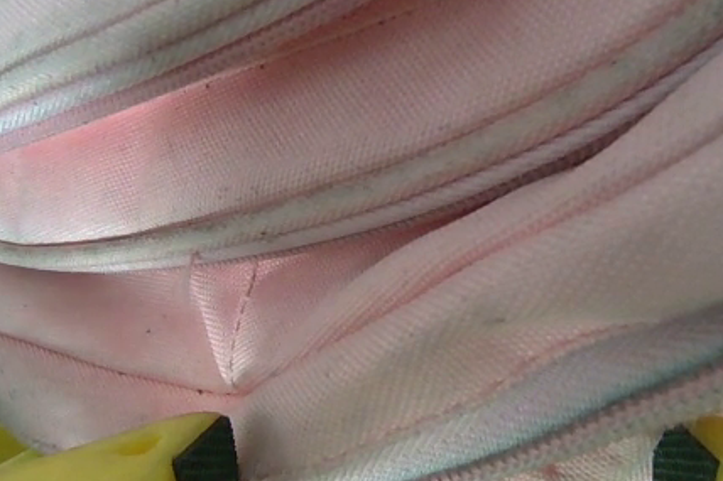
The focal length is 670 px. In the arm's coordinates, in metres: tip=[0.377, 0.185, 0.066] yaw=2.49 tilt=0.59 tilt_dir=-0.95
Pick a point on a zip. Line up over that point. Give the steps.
Zip: pixel (578, 432)
Going straight down, the gripper lands at: (447, 445)
Error right in the image ≈ 0.020 m
Error up in the image ≈ 0.010 m
Image right, in the arm's axes = (cos(yaw), sin(yaw)) = (cos(2.49), sin(2.49)) = (-0.795, 0.606)
Image up, in the arm's axes = (-sin(yaw), cos(yaw)) = (-0.606, -0.795)
Move = error right * image right + error up * image up = 0.020 * (-0.795, 0.606) + 0.010 * (-0.606, -0.795) = (-0.022, 0.004) m
New position = tip + move = (0.377, 0.185) + (-0.022, 0.004) = (0.355, 0.189) m
Length of the move = sqrt((-0.022)^2 + 0.004^2) = 0.022 m
Lined up already (within 0.02 m)? 0.022 >= 0.02, so no
